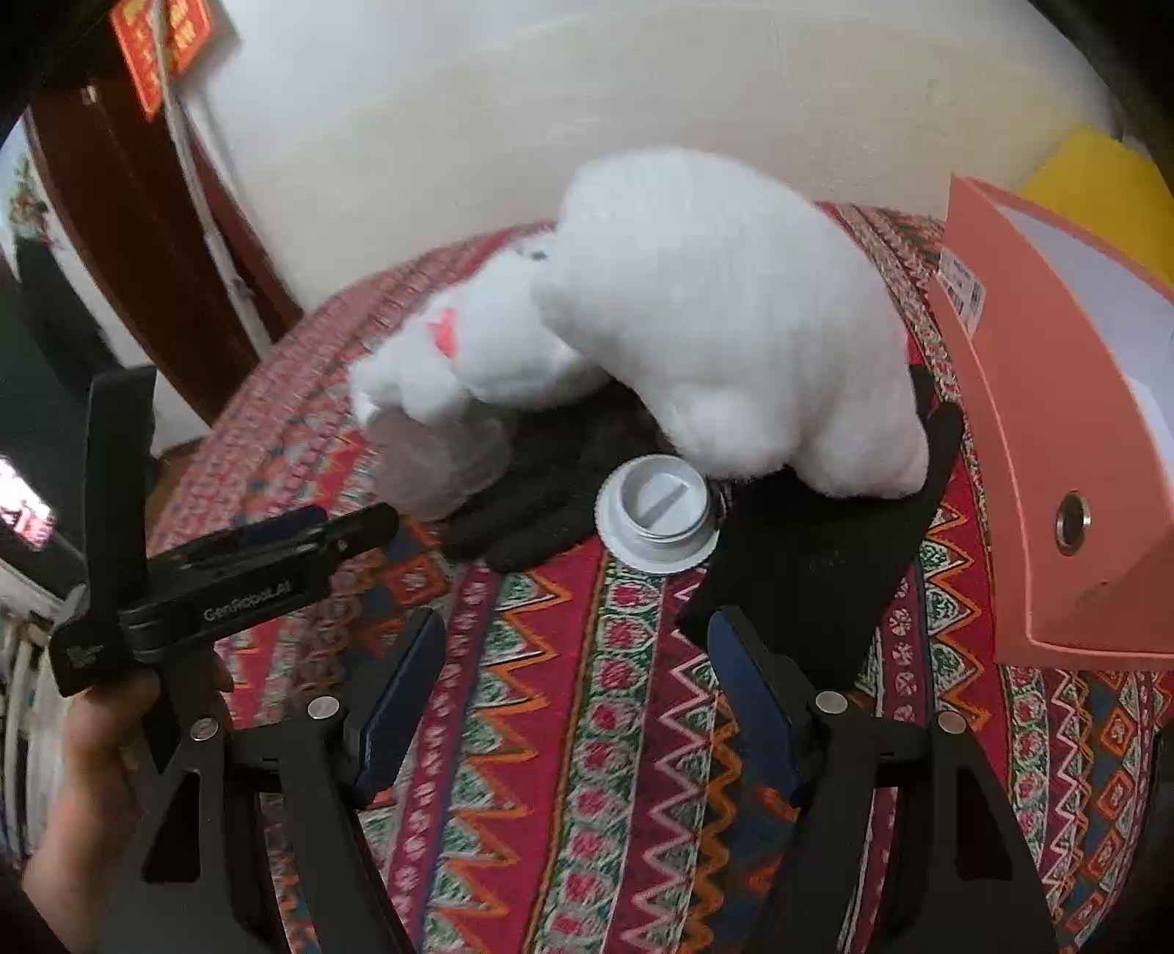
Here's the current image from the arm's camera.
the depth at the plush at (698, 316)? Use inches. 5 in
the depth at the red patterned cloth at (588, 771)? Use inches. 7 in
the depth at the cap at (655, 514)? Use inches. 9 in
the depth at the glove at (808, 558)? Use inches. 7 in
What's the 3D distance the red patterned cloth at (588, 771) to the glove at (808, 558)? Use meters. 0.14 m
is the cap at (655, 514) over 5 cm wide yep
